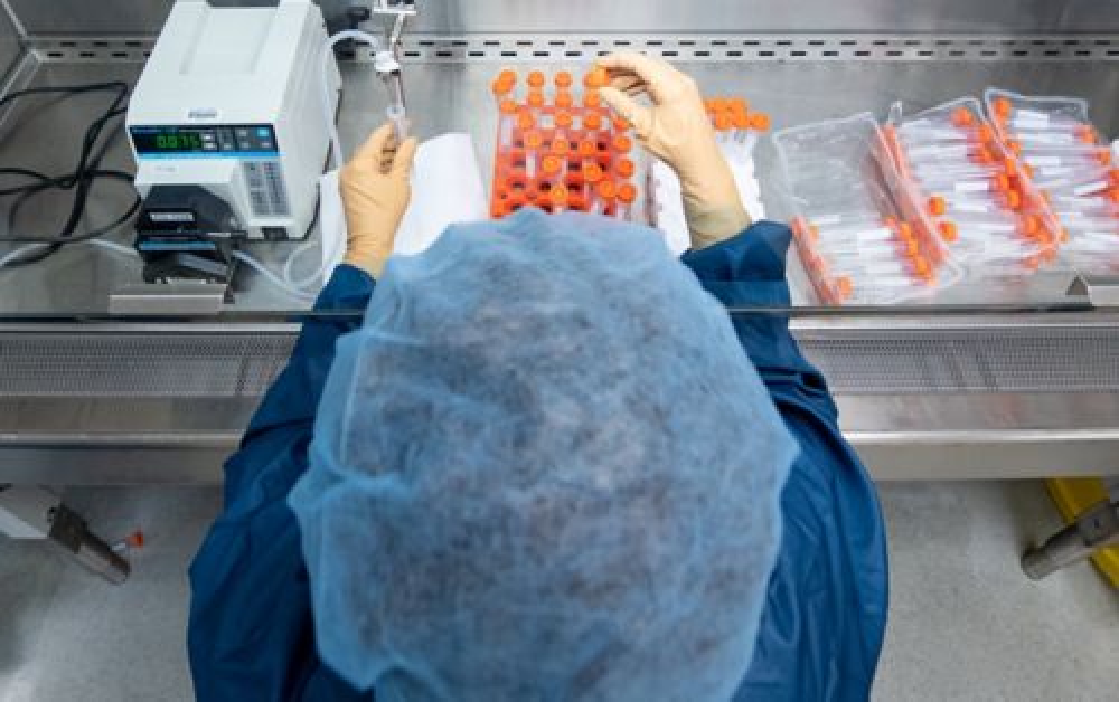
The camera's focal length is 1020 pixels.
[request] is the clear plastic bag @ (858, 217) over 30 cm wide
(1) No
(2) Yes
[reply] 1
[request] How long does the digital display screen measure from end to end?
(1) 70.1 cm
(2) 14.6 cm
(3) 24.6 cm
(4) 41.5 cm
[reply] 2
